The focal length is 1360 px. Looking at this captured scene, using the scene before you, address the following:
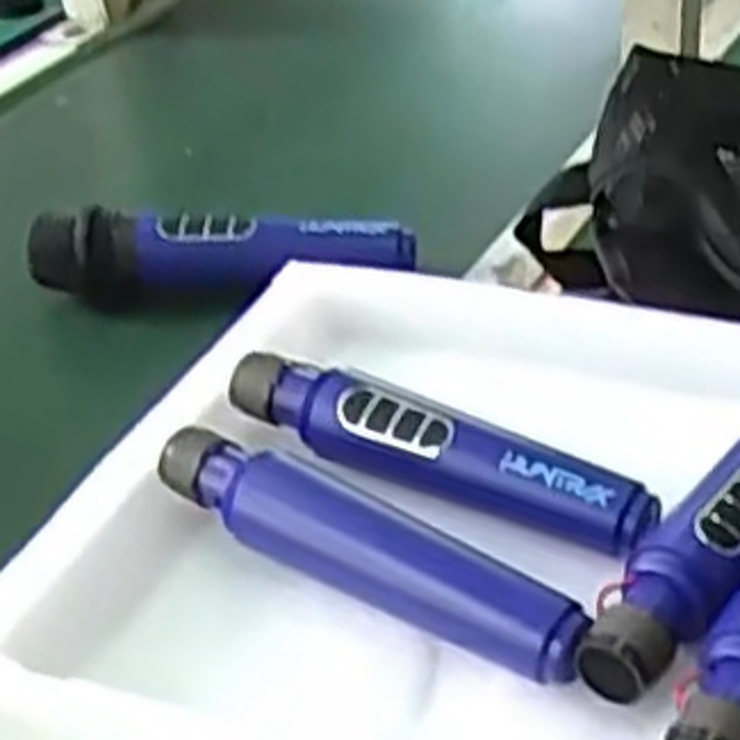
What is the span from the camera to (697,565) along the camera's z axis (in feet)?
1.51

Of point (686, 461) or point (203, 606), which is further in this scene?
point (686, 461)

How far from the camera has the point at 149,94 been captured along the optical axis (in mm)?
1100

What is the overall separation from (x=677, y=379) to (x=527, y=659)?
0.19 m

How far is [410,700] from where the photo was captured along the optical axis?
0.47 meters

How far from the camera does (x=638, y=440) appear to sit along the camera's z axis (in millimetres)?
628

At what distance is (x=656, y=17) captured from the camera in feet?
2.83

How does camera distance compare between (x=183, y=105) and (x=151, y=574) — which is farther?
(x=183, y=105)

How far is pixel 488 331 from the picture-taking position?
0.64 metres

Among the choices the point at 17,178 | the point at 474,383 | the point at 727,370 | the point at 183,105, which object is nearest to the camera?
the point at 727,370

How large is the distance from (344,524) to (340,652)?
4.8cm

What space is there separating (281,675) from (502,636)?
0.08 meters

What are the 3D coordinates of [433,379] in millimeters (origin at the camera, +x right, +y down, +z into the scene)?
(31, 5, 656)

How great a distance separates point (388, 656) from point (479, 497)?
0.249 ft

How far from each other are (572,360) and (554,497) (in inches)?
4.94

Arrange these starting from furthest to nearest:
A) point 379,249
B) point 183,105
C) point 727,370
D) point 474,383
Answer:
point 183,105 > point 379,249 > point 474,383 > point 727,370

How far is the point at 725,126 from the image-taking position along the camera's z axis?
0.71 m

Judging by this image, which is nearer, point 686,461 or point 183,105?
point 686,461

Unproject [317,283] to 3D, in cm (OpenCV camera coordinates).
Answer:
(-2.4, -4.0, 65.8)

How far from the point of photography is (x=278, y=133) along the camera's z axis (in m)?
1.14

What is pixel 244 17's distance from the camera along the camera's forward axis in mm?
1225

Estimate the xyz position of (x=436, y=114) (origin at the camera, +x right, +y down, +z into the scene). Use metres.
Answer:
(0.054, -0.203, 1.117)

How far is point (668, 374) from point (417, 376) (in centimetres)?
12.3
